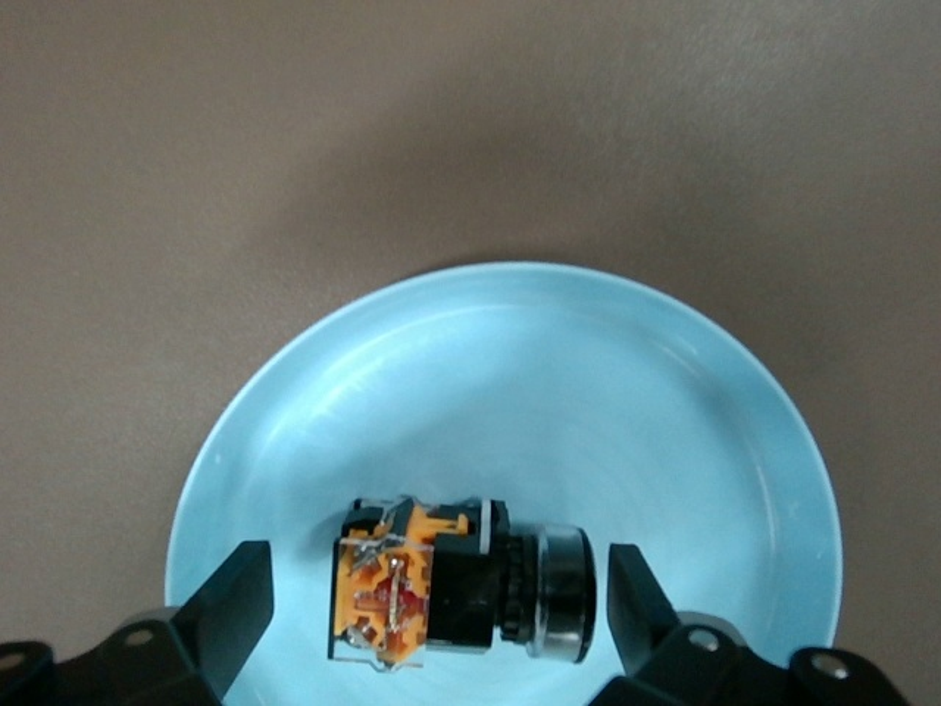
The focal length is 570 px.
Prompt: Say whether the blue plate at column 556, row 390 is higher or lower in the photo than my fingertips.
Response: higher

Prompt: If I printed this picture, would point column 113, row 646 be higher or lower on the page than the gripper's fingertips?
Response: lower

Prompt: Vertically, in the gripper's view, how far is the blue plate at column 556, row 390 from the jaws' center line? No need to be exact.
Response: 54 millimetres up

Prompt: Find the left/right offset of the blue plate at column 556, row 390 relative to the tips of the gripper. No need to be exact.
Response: 33 millimetres right

